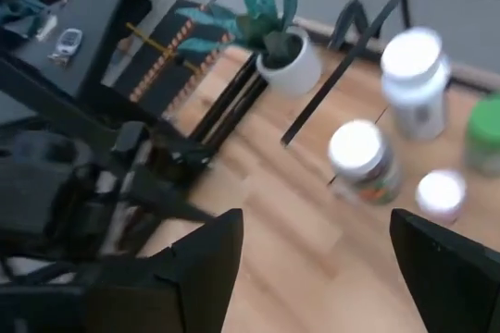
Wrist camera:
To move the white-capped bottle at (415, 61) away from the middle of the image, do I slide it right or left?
right
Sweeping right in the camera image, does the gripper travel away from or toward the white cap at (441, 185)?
toward
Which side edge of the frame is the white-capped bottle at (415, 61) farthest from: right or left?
left
